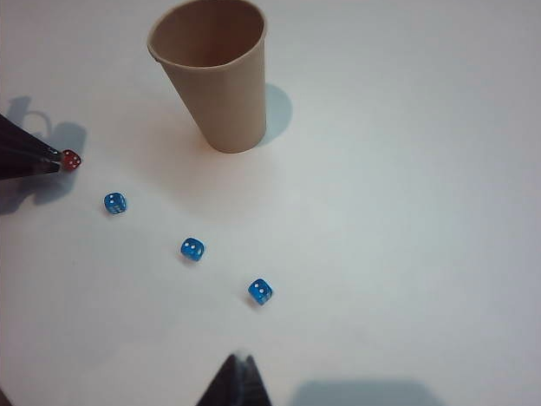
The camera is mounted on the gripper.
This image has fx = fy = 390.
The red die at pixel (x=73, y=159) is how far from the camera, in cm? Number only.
31.9
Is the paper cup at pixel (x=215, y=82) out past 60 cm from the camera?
no
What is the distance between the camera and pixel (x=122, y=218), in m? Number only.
0.296
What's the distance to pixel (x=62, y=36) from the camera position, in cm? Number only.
42.6
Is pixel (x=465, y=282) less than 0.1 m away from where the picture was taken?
no
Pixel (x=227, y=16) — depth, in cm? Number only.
27.1
